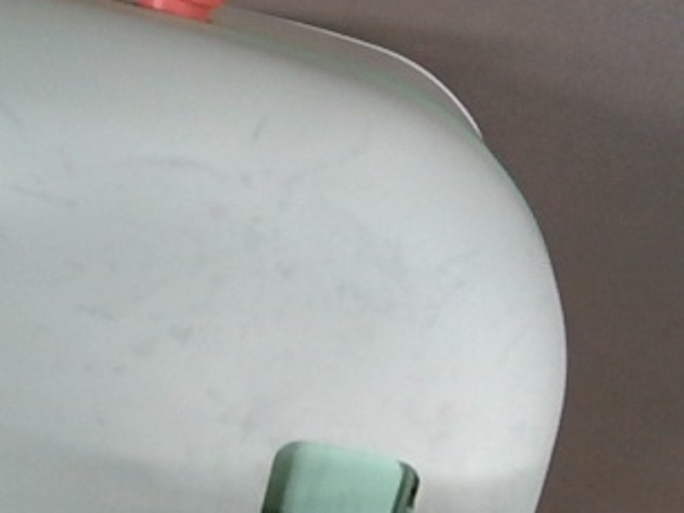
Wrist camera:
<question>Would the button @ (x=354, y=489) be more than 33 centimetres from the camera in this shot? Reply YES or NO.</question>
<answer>NO.</answer>
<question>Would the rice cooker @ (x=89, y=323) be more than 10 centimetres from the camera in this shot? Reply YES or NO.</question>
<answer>YES.</answer>
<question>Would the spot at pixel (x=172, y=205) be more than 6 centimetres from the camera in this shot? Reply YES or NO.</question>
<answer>YES.</answer>
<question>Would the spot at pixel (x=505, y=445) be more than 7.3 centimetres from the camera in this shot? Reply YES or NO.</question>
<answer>YES.</answer>
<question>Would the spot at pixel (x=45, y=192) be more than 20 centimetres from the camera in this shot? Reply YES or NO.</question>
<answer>NO.</answer>
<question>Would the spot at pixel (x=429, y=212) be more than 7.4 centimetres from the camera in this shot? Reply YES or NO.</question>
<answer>YES.</answer>
